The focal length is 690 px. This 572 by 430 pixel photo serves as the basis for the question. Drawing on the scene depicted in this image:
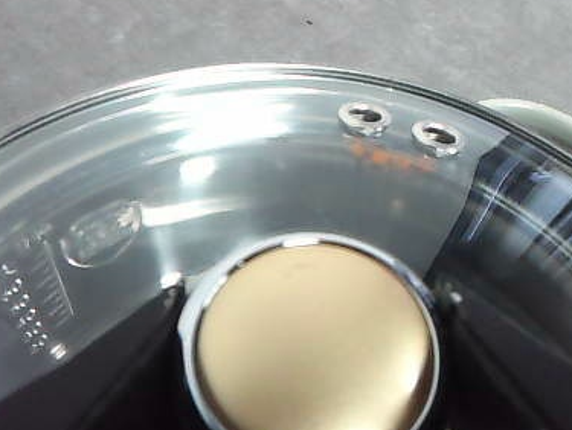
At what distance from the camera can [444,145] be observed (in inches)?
7.15

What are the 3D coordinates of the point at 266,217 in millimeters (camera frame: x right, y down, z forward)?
(-5, 1, 187)

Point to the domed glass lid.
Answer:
(269, 176)

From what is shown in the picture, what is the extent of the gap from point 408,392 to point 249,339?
0.024 meters

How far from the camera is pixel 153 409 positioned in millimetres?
105

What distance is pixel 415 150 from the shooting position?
18.2 centimetres

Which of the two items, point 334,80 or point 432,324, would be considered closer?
point 432,324

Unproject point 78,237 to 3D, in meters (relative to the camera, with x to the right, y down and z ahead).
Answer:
(-0.052, 0.005, 0.177)

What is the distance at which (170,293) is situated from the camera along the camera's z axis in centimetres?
12.4

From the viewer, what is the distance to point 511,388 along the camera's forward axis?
3.54 inches

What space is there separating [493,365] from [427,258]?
0.274 ft

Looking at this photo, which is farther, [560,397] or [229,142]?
[229,142]

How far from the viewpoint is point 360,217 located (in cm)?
18.4

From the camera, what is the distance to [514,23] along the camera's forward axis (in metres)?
0.456

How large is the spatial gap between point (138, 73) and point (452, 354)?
13.34 inches

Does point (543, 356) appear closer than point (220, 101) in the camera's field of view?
Yes

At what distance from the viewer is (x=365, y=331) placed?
105mm

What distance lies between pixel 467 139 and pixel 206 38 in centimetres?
28.3
